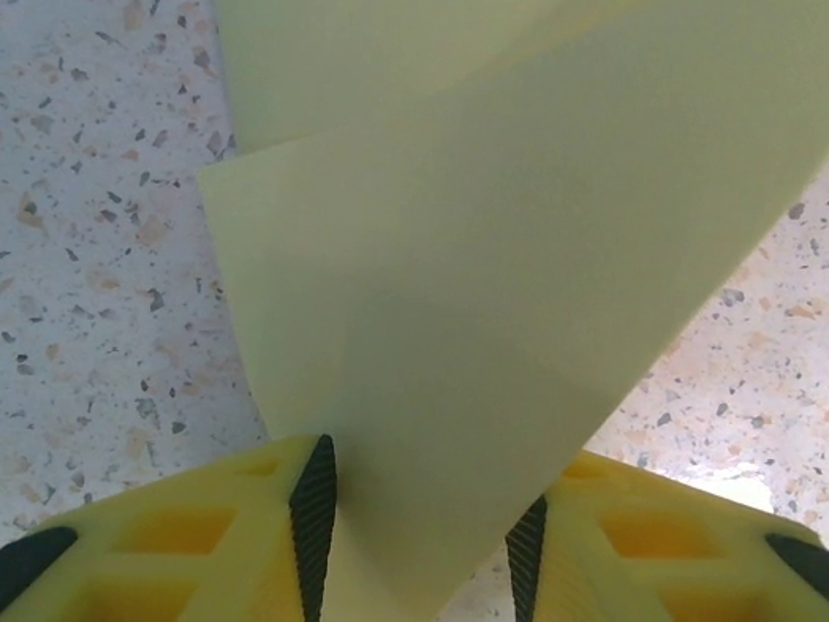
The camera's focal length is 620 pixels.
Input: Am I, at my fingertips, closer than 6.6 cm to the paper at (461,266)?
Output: Yes
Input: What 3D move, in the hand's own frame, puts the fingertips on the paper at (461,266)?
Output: Right by 0.6 cm / up by 2.8 cm / forward by 1.3 cm
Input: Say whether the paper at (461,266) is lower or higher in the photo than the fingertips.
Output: Higher
